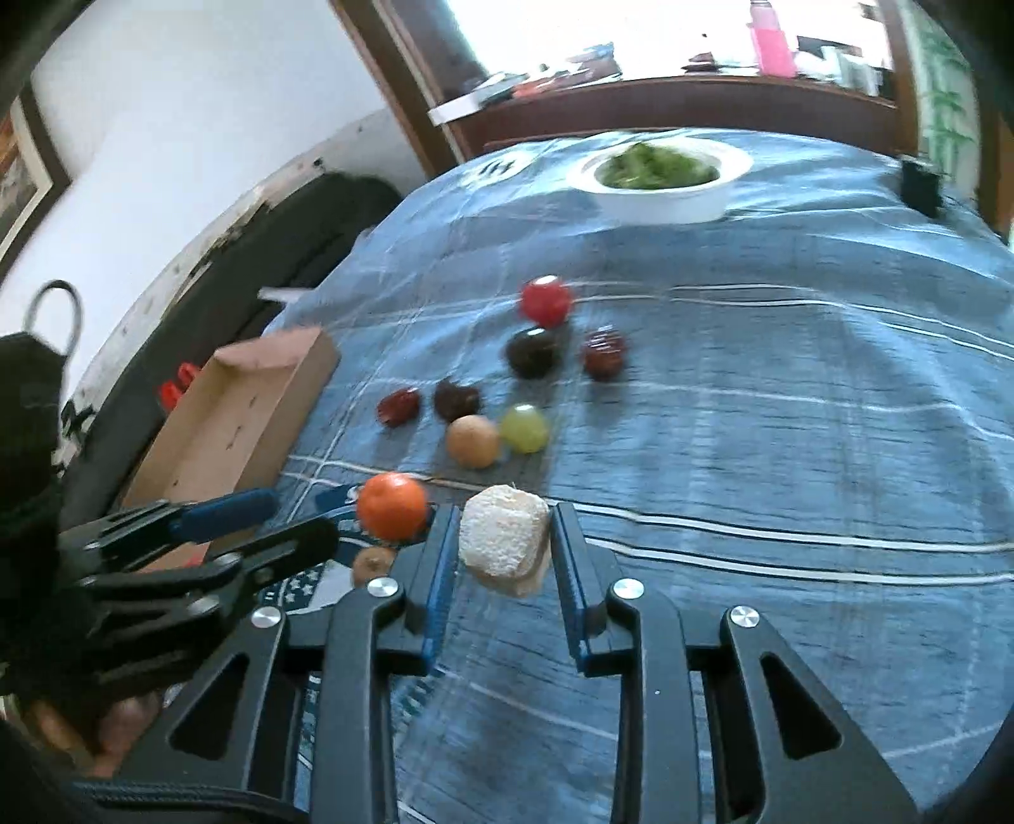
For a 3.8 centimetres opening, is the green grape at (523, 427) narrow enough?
Yes.
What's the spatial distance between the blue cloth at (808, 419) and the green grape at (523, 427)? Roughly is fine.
Around 14 centimetres.
